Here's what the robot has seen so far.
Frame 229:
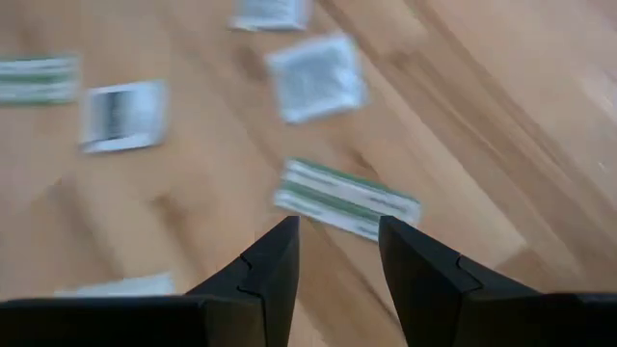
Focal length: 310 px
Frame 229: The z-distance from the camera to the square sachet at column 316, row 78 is 217 mm.
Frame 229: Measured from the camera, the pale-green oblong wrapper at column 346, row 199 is 206 mm away.
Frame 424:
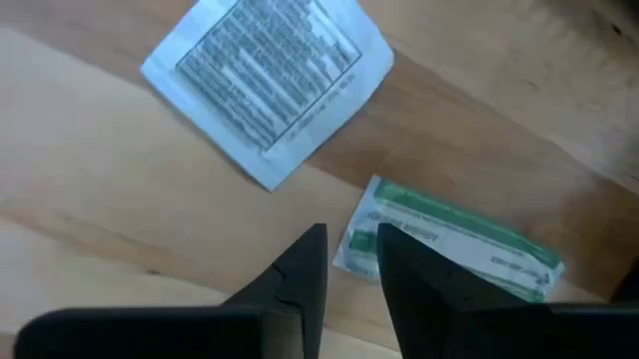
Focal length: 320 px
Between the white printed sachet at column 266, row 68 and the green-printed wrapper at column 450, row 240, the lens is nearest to the white printed sachet.
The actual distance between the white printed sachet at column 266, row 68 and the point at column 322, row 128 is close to 26 mm.
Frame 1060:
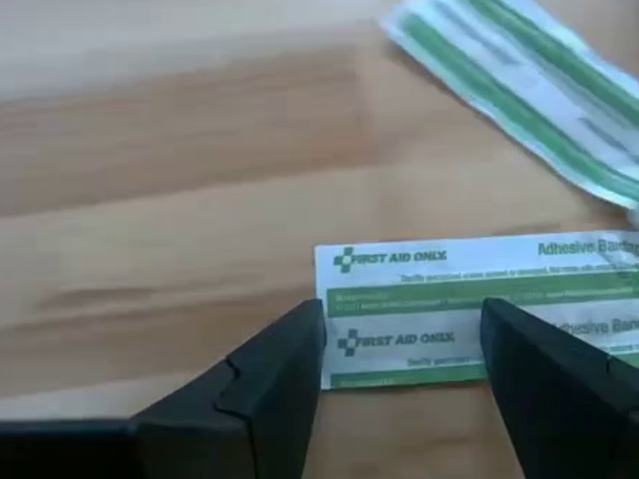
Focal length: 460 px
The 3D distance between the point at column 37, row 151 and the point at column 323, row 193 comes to 79 mm.
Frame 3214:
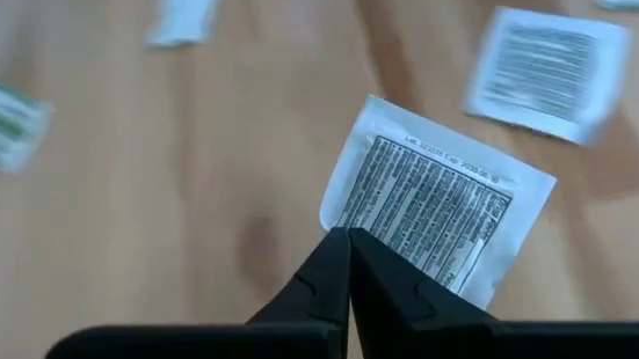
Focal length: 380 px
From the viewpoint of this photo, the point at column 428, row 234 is 106 mm away.
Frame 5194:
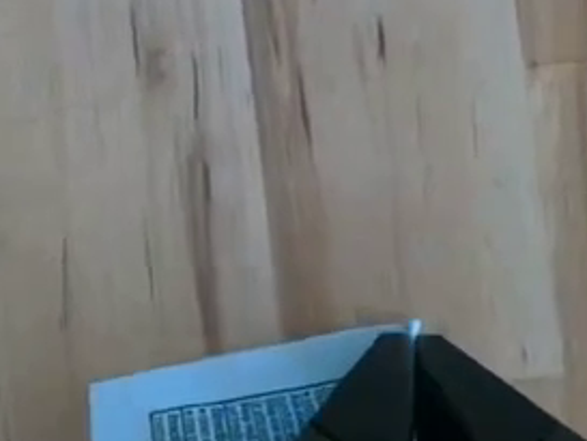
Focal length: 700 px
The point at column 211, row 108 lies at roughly 88 mm from the camera.
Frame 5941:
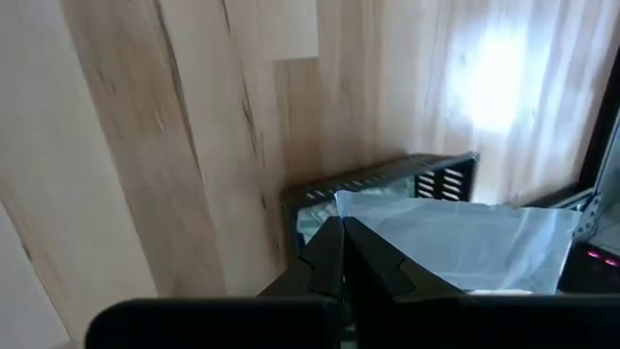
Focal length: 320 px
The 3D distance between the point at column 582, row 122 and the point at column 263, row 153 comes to 446 mm.
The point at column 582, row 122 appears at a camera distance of 418 mm.
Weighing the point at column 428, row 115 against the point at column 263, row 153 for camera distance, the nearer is the point at column 263, row 153.
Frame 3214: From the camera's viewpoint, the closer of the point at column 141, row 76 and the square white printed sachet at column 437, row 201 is the square white printed sachet at column 437, row 201.
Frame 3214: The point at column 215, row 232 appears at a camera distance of 159 mm.
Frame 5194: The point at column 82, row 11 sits 91 mm from the camera.
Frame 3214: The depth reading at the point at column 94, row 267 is 164 mm.
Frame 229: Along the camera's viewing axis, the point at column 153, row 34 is 236 mm out.
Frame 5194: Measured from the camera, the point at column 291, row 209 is 88 mm away.
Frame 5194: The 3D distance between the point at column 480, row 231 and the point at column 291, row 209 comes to 24 mm.
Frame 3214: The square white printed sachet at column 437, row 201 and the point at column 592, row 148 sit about 82 mm from each other.
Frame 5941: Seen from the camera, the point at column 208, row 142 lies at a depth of 193 mm.
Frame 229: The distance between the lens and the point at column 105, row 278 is 217 mm.
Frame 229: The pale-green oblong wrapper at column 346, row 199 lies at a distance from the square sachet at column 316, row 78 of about 86 mm.
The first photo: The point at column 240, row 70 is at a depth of 224 mm.
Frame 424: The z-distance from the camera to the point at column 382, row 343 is 136 mm.
